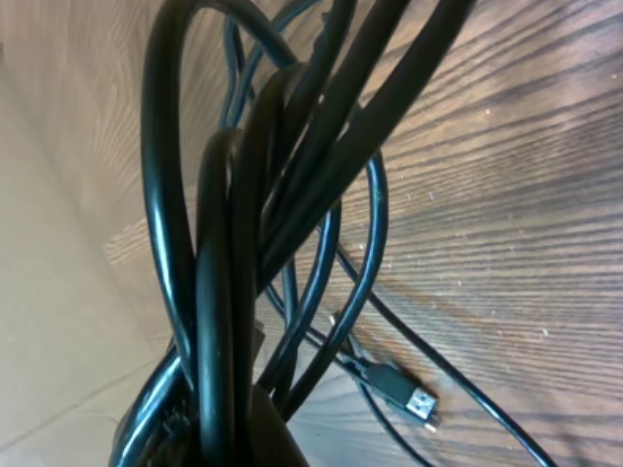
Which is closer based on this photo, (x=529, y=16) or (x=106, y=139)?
(x=529, y=16)

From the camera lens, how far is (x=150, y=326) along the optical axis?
0.819 metres

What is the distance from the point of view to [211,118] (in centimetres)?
34.4

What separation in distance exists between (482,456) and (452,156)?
172mm

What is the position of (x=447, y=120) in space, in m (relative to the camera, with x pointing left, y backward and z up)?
(-0.051, -0.205, 0.044)

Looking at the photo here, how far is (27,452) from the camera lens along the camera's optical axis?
0.759m

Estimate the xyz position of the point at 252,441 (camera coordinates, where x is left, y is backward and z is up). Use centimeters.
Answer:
(0.8, -7.0, -2.8)

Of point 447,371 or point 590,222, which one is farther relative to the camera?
point 447,371

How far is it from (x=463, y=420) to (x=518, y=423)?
37 millimetres

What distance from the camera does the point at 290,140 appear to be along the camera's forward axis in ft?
0.281

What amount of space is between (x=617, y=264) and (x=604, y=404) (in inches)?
2.52

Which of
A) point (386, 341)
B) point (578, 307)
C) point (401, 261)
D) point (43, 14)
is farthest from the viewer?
point (43, 14)

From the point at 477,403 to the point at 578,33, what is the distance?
0.182 meters

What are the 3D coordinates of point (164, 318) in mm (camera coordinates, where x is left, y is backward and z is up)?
(212, -717, -122)

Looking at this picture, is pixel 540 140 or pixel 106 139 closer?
pixel 540 140

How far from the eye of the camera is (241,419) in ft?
0.233

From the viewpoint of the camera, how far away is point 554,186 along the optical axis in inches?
7.33

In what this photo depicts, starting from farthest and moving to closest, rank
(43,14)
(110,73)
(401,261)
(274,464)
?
(43,14) > (110,73) > (401,261) > (274,464)

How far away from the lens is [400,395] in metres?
0.311

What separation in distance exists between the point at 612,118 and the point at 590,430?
131 millimetres

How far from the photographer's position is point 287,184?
0.083 meters

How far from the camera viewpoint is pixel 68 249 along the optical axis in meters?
0.838

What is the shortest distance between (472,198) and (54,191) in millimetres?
811
